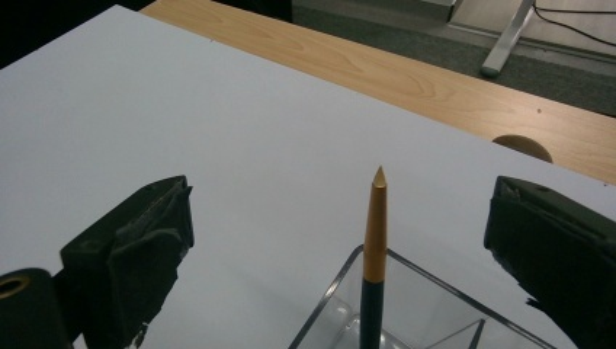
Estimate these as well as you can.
Where along the depth axis is the white sheet at (146, 109), counting from the camera (cm)? Leave out the unit.
Answer: 31.5
What's the camera's distance to point (256, 150) (cm)? Leave out the unit.
Answer: 27.3
Who's farther from the camera here, the pen at (374, 246) or point (406, 149)?
Answer: point (406, 149)
At what distance from the camera does point (140, 34) appear (cm)? Leave out the unit.
Answer: 39.8
For this image, determine the depth of point (432, 101). Use cm. Leave out the unit.
Answer: 31.7
Under 80 cm from the camera, point (529, 79)?
Answer: No
